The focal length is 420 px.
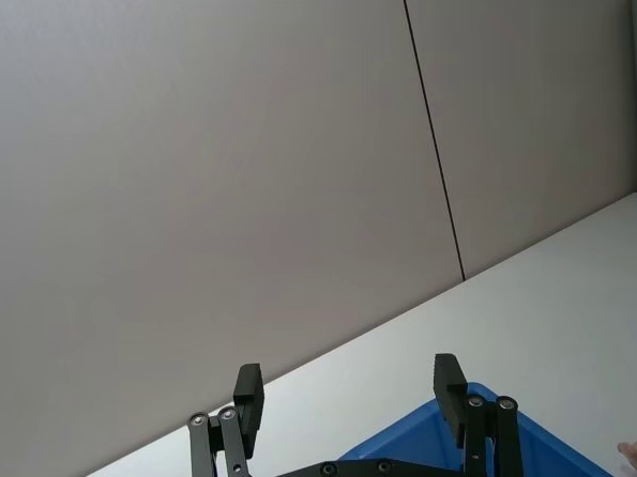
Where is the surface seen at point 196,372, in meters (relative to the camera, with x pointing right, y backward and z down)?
(-0.156, -0.545, 0.172)

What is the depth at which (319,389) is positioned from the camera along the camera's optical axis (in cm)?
53.5

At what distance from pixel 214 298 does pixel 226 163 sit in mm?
171

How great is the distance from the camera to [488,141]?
2.129ft

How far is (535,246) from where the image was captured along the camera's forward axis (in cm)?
71.4

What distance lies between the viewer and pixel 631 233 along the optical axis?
0.664 metres

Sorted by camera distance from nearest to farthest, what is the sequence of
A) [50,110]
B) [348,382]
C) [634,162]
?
1. [50,110]
2. [348,382]
3. [634,162]

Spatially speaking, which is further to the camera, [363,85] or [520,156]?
[520,156]

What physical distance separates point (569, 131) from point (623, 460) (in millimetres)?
544

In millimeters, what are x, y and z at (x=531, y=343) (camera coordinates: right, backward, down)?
(256, -501, 126)

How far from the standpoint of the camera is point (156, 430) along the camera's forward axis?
1.767 feet

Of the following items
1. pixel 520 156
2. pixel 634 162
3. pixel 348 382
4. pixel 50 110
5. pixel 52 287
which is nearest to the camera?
pixel 50 110

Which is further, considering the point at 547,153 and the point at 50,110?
the point at 547,153

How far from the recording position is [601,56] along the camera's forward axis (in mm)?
697

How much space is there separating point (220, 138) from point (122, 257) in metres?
0.178

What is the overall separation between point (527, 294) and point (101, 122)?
0.588 meters

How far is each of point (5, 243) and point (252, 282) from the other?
26.9 cm

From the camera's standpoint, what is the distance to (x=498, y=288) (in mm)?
630

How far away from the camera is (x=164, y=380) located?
531 mm

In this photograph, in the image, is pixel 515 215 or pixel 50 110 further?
pixel 515 215

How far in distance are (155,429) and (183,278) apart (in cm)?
19.9

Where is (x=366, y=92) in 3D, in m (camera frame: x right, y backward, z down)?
(0.065, -0.560, -0.196)

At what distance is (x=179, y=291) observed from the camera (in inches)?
20.39
